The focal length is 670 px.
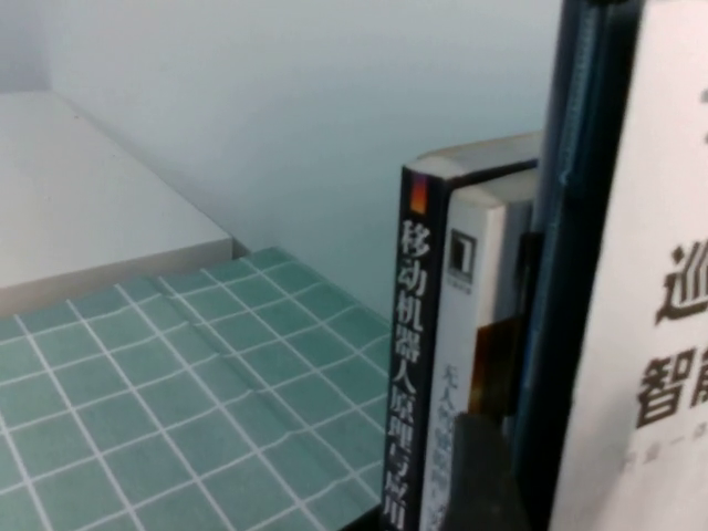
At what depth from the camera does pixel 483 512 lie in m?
0.080

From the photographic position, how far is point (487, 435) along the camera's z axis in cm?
10.1
